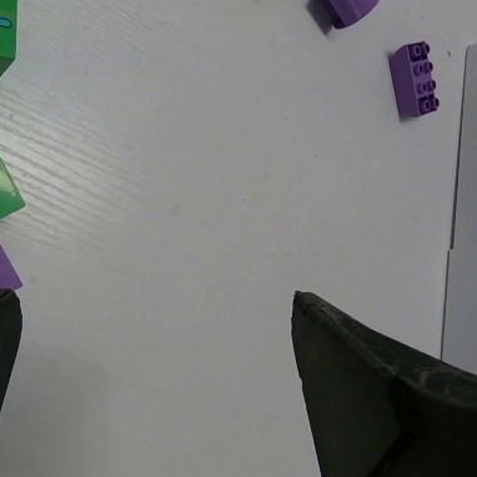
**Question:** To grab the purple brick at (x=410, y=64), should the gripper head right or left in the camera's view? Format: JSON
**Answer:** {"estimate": "right"}

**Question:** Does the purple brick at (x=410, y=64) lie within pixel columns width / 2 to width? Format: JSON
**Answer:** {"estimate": "yes"}

